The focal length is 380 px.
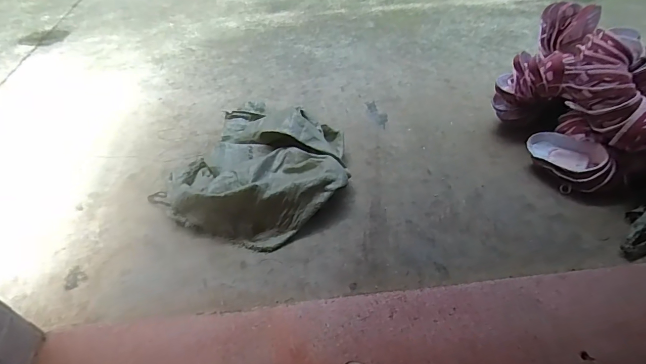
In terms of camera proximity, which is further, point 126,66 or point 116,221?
point 126,66

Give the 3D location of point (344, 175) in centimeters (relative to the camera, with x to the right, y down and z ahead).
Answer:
(7.5, -2.2, 130.1)

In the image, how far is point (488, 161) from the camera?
1.573 meters

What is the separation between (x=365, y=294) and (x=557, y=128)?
1248 mm

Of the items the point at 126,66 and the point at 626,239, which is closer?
the point at 626,239

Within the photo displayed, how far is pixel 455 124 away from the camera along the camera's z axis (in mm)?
1773

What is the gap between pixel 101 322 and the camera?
1.038m

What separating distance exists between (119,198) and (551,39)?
249.6 cm

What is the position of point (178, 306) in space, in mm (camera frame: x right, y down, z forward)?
(-387, 333, 1043)

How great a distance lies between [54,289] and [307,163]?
0.827m

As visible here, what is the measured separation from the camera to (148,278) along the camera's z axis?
1.144 m

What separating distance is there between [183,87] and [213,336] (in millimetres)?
1492

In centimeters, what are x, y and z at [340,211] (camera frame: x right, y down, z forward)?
(6.0, 9.9, 131.2)

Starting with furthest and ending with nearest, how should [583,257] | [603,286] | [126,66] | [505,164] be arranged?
[126,66] > [505,164] > [583,257] > [603,286]

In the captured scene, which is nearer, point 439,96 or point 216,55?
point 439,96

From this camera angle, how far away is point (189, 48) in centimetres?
256.7

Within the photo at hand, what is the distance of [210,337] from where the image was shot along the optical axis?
96.8cm

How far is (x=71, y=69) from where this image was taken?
2.363 metres

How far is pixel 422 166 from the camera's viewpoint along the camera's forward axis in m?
1.527

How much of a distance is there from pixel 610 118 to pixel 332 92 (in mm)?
1262

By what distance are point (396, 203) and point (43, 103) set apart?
1871mm

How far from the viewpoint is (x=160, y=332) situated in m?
0.984

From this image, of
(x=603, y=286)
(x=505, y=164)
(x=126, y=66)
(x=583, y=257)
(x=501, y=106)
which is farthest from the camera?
(x=126, y=66)
